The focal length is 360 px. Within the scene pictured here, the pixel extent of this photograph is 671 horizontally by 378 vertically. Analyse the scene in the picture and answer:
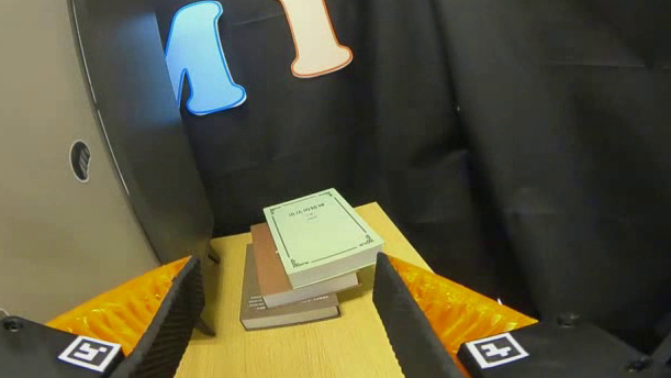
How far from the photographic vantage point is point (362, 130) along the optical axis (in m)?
0.814

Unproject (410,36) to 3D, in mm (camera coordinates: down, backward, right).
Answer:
(-379, -706, 181)

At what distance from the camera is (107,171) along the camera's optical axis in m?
0.303

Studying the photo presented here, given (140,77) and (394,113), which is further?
(394,113)

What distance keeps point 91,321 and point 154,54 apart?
1.788ft

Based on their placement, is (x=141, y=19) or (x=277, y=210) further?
(x=277, y=210)

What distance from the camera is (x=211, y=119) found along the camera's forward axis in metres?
0.729

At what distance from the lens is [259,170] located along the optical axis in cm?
80.0

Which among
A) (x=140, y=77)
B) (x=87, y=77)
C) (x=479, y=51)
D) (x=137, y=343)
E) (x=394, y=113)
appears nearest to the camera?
(x=137, y=343)

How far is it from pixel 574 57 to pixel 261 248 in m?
0.699

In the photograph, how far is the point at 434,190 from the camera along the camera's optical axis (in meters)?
0.852

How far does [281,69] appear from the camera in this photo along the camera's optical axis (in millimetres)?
727

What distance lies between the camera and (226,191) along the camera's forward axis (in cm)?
79.8

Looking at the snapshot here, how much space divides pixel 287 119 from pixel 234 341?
0.541m

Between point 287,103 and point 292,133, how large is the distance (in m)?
0.079

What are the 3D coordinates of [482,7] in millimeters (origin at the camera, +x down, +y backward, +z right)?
(-394, -575, 320)

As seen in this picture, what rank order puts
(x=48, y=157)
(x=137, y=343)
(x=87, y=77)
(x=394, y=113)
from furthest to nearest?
(x=394, y=113) > (x=87, y=77) > (x=48, y=157) > (x=137, y=343)

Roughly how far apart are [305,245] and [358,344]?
0.197 m

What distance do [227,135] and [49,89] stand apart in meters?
0.539

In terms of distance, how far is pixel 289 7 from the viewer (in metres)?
0.678

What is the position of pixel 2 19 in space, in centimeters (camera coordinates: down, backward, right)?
(-12.9, -14.0, -25.2)

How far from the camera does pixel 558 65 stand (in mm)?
519

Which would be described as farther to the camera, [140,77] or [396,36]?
[396,36]
